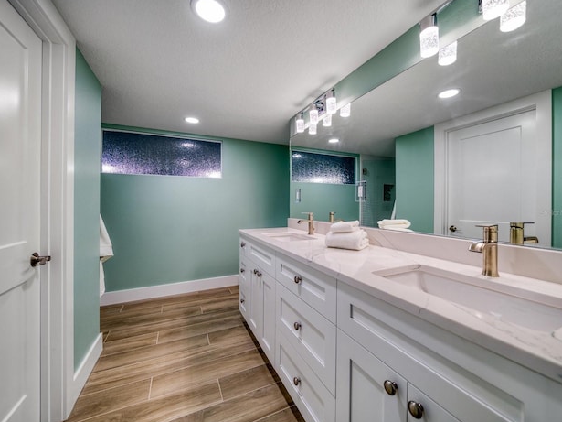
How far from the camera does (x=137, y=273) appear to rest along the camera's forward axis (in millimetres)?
2690

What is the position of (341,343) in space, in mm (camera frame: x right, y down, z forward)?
(231, 506, 838)

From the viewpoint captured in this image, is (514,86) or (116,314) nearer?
(514,86)

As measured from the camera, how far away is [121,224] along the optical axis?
263 cm

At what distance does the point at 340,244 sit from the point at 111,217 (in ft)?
8.71

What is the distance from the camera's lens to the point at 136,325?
6.96ft

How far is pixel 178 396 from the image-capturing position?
1318 millimetres

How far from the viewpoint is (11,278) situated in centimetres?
96

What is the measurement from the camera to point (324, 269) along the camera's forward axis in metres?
0.92

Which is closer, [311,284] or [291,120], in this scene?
[311,284]

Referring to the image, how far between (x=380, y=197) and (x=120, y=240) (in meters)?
2.85

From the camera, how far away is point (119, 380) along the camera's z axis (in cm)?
145

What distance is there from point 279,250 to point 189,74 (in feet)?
4.65

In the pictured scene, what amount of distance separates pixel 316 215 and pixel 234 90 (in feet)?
4.45

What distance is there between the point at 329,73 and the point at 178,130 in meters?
2.06

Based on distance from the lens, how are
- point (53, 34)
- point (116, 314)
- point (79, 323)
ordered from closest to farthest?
point (53, 34), point (79, 323), point (116, 314)

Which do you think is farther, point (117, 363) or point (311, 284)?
point (117, 363)

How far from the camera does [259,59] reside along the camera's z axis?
144cm

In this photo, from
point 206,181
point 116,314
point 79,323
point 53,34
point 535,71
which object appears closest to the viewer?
point 535,71

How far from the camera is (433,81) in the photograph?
118 cm

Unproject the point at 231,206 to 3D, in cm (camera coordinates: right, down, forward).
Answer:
(-71, -7, 318)

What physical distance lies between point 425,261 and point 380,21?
1230 millimetres

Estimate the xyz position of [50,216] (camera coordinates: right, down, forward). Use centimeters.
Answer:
(-119, 3, 115)
